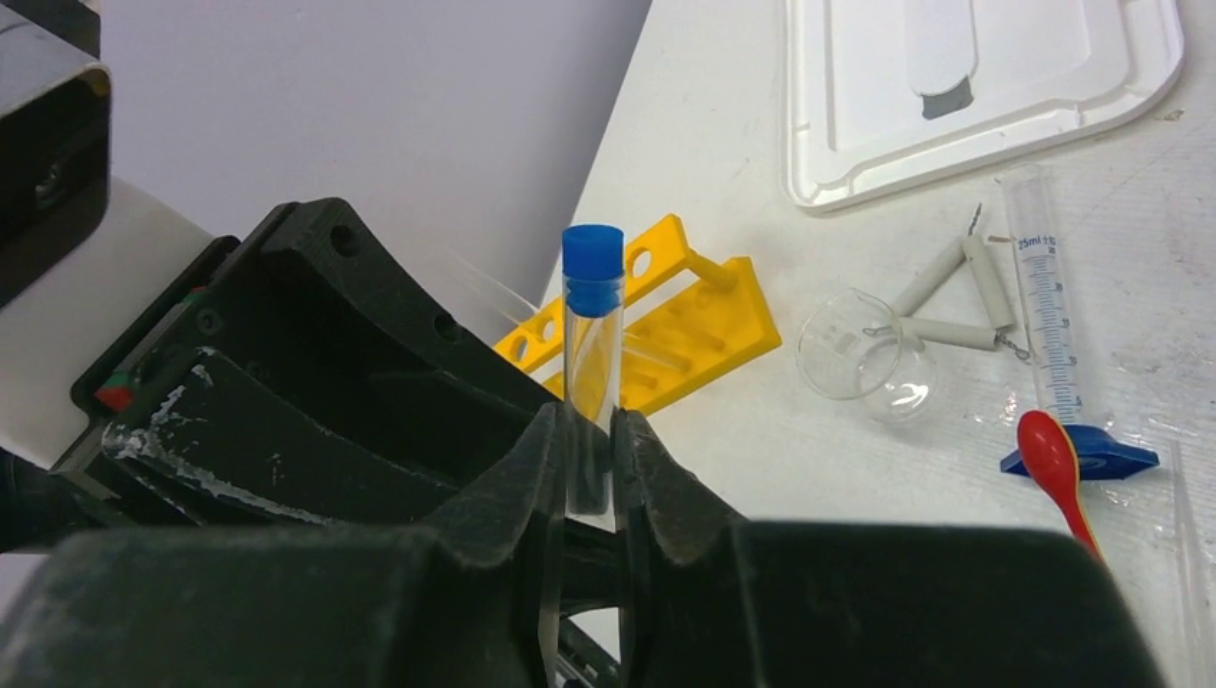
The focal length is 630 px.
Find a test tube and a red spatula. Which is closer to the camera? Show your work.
Test tube: pixel (592, 242), depth ~ 12.7 cm
Red spatula: pixel (1044, 445), depth ~ 26.2 cm
Compare the depths: 12.7 < 26.2
Closer: test tube
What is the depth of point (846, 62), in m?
0.455
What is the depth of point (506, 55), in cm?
62.1
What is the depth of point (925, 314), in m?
0.369
